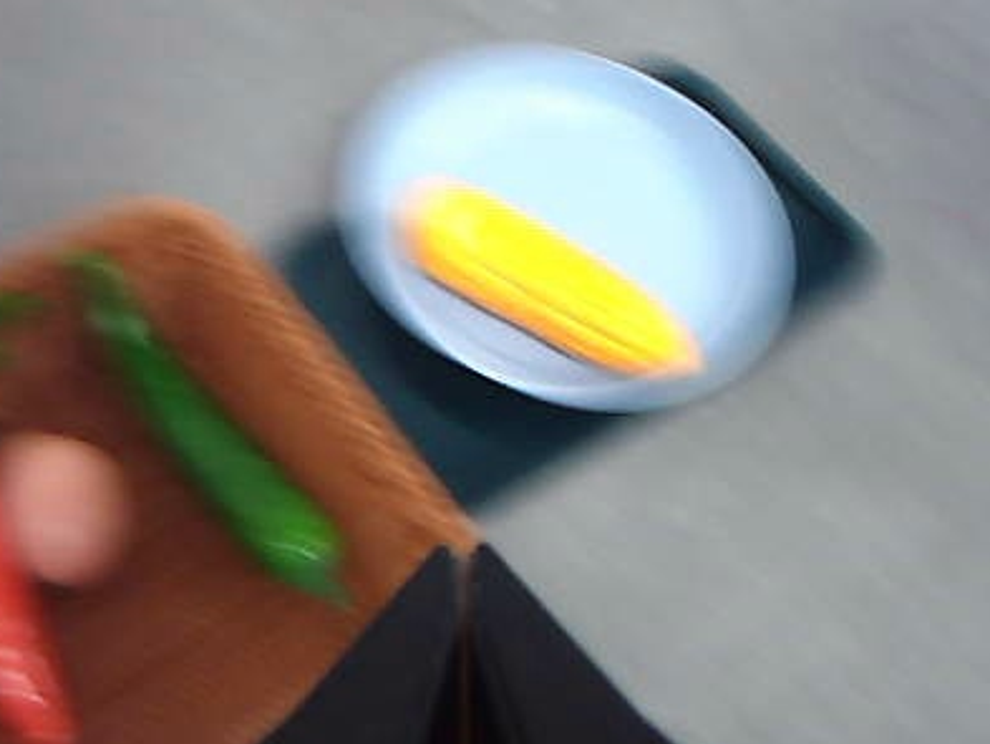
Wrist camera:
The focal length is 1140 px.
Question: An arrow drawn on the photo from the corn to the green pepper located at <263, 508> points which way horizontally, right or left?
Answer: left

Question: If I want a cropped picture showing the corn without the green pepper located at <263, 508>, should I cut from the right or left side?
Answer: left

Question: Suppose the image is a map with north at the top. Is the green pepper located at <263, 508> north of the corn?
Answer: no

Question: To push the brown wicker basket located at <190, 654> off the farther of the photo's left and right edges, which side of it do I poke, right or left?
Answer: left

